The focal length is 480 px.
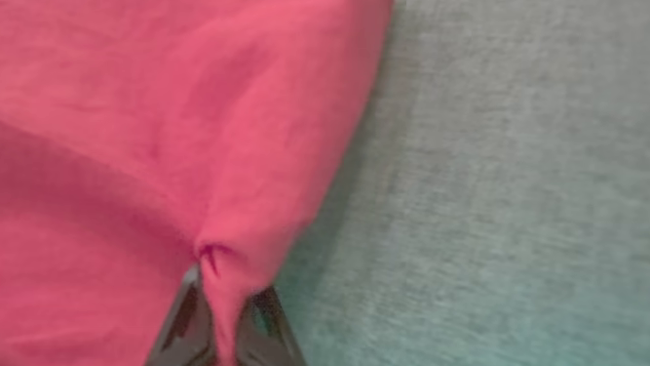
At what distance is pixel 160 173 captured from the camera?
0.100m

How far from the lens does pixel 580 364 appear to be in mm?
86

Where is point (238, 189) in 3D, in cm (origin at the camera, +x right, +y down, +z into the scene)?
(-1.6, 0.1, 8.8)

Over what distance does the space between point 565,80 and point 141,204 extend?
0.096m

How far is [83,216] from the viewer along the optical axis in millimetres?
93

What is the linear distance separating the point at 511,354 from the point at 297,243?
45 millimetres

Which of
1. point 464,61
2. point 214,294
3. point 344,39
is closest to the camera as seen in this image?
point 214,294

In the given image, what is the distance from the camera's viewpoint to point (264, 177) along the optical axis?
0.089 metres

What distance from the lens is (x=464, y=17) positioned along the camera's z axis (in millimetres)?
139

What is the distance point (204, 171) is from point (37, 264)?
1.55 inches

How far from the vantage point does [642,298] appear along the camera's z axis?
0.298 ft

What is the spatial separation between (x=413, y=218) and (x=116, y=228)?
62mm

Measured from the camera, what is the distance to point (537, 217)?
4.02 inches

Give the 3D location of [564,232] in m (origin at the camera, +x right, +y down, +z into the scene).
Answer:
(0.044, 0.010, 0.100)

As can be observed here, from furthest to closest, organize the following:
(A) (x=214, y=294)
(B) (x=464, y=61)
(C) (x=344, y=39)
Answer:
(B) (x=464, y=61), (C) (x=344, y=39), (A) (x=214, y=294)

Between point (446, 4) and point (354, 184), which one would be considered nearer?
point (354, 184)

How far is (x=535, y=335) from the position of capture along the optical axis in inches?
3.53

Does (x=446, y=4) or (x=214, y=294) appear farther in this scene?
(x=446, y=4)

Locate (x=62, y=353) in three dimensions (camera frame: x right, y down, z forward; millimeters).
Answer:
(-49, 32, 81)

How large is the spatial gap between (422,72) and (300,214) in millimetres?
58

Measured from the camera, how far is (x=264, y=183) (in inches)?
3.48

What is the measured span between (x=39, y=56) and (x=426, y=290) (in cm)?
9.9

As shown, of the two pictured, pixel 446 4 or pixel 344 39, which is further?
pixel 446 4
